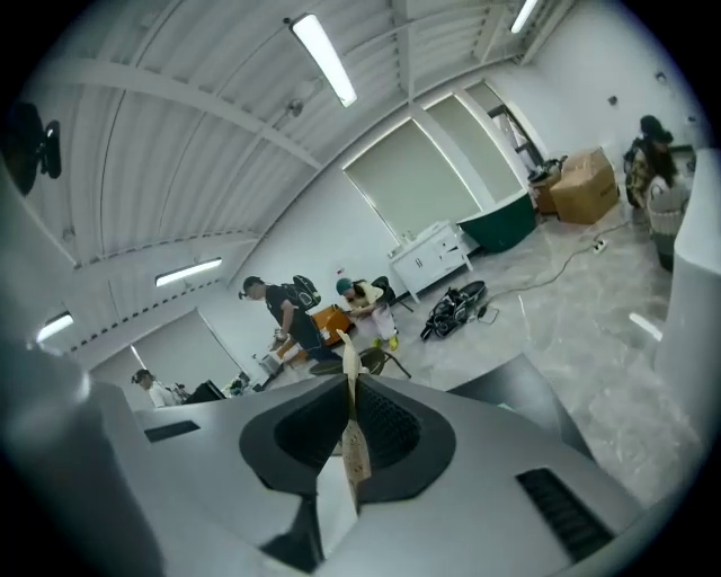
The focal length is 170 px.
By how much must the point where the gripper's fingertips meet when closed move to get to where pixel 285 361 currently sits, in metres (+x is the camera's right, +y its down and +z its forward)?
(-1.581, 1.547, 3.360)

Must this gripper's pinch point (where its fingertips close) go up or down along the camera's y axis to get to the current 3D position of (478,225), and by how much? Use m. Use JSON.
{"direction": "up", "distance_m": 0.904}

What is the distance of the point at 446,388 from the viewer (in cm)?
103.6

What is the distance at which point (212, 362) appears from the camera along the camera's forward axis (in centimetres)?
290.0

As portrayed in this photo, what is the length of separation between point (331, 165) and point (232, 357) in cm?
457.1

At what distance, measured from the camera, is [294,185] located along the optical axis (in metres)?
2.652

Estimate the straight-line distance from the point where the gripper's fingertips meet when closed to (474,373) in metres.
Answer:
1.301

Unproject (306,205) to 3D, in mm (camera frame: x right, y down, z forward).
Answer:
(-930, -1555, 2914)

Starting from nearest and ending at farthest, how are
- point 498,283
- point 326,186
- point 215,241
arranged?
point 498,283 → point 215,241 → point 326,186

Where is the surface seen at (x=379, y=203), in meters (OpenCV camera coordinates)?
(0.375, -1.465, 2.712)

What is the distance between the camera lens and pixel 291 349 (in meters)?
3.468

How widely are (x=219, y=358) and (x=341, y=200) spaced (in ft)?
13.876

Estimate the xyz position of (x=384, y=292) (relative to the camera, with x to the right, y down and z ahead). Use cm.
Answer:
(35.4, 4.1, 216.1)

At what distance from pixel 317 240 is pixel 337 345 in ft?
6.545

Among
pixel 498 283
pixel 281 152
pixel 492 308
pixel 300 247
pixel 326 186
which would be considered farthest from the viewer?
pixel 300 247

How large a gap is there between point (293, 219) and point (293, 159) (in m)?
1.138

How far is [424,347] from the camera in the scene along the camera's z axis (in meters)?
1.584

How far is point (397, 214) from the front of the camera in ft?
8.885

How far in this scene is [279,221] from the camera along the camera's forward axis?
311.2 cm

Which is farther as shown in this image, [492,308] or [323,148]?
[323,148]

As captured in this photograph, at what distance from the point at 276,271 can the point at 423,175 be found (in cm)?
335.8

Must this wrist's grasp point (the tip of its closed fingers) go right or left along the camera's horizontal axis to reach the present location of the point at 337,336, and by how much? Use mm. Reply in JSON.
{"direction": "left", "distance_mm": 339}

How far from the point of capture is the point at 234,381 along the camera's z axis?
2912mm

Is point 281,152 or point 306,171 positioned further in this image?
point 306,171

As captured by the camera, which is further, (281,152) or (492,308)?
(281,152)

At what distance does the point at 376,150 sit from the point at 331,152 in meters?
0.767

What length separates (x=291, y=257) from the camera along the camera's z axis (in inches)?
129.54
